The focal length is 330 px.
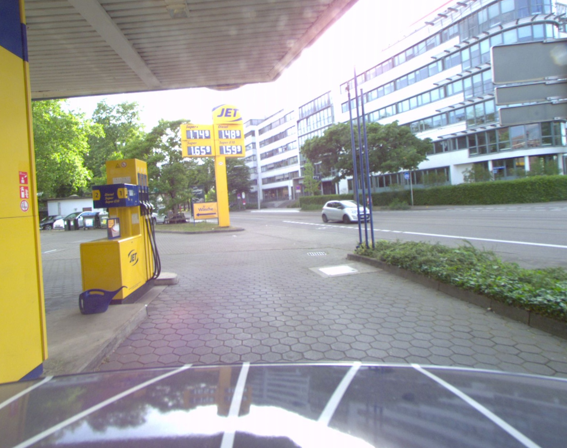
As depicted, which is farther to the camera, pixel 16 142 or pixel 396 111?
pixel 396 111

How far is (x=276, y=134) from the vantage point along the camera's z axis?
243 feet

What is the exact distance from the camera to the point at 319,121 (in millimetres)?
58495

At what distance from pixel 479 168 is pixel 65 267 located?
119 feet

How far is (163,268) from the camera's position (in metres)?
8.98

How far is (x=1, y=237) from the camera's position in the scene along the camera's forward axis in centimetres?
222

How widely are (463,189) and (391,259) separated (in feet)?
84.9

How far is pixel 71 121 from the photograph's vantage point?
3190cm

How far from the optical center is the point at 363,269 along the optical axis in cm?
796

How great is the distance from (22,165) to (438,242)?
12.6 metres

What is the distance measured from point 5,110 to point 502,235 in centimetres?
1473

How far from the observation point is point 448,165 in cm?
3959

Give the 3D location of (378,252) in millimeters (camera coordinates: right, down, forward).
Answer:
(2248, 667, 8384)

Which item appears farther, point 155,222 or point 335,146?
point 335,146

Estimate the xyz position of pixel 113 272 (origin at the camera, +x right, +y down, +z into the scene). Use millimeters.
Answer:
(-2398, 687, 4435)

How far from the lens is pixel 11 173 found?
2.32m

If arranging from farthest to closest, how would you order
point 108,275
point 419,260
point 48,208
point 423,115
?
point 423,115, point 48,208, point 419,260, point 108,275

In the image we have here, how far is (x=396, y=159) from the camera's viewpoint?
30.9m

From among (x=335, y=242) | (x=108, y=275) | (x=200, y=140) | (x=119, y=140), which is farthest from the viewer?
(x=119, y=140)

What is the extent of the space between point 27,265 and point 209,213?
20884mm

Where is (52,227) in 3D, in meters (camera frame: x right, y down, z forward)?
(-21.16, 0.38, 27.93)

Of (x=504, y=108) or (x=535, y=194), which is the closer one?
(x=504, y=108)

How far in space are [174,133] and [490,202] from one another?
2598cm
